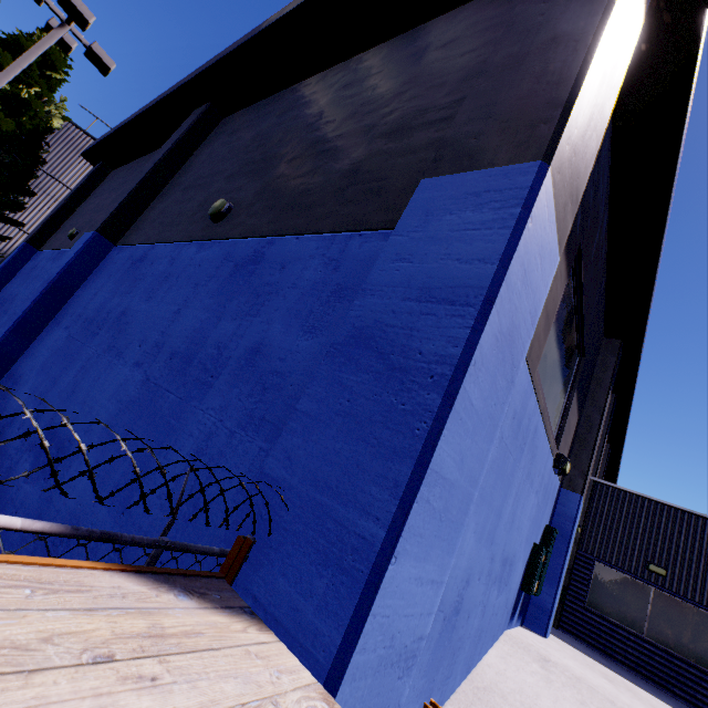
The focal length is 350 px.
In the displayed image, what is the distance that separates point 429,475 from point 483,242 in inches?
56.8

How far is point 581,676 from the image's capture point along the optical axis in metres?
6.40

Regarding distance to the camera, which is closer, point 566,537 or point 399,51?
point 399,51

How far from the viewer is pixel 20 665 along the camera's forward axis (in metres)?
0.74

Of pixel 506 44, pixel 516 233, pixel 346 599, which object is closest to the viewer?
pixel 346 599

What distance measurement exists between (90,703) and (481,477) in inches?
85.4

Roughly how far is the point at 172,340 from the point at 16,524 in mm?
3930

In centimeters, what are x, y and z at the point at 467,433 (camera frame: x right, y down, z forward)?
(65, 45, 203)

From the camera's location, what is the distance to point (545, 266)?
2.69m

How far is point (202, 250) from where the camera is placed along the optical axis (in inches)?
231

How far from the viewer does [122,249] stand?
8453 millimetres

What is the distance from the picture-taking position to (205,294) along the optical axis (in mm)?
4953

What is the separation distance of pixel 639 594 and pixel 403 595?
1417 cm

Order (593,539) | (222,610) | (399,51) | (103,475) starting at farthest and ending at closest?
(593,539)
(399,51)
(103,475)
(222,610)

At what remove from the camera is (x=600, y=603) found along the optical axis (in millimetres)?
11352

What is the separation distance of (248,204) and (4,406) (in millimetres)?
6069

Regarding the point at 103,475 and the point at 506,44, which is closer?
the point at 506,44

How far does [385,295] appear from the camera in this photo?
2.40 meters

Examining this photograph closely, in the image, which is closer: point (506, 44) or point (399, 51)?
point (506, 44)

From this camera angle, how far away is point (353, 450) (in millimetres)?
1905

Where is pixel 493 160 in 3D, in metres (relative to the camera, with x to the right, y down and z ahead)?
(1.02, -1.40, 2.57)

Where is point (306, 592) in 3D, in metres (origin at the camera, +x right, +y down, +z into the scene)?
(-0.22, 1.10, 1.64)

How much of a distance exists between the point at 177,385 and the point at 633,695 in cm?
1054
